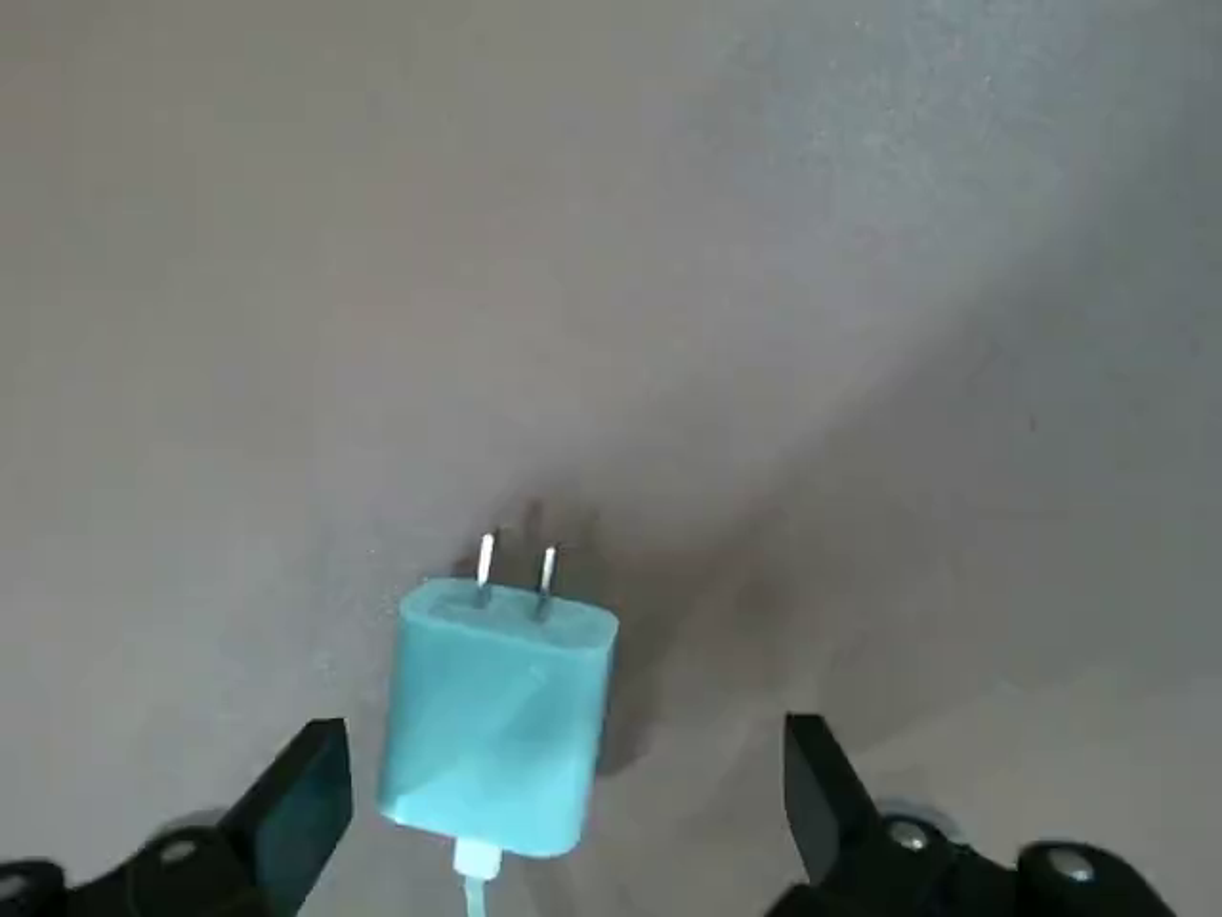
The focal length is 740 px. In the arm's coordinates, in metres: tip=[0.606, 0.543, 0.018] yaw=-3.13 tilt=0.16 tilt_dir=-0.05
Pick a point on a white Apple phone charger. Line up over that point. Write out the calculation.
White Apple phone charger: pixel (501, 717)
Going straight down, the gripper lands at: (573, 720)
Offset right in the image ≈ -0.010 m
Offset up in the image ≈ 0.009 m
Image right, in the arm's axes = (cos(yaw), sin(yaw)) = (cos(-3.13), sin(-3.13)) = (-1.000, -0.012)
Image up, in the arm's axes = (-sin(yaw), cos(yaw)) = (0.012, -1.000)
Move = offset right × image right + offset up × image up = -0.010 × (-1.000, -0.012) + 0.009 × (0.012, -1.000) = (0.010, -0.009) m
Goal = tip + move = (0.606, 0.543) + (0.010, -0.009) = (0.616, 0.534) m
Distance to move = √(0.010² + (-0.009)²) = 0.013 m
Lined up already (within 0.02 m)? 0.013 < 0.02, so yes
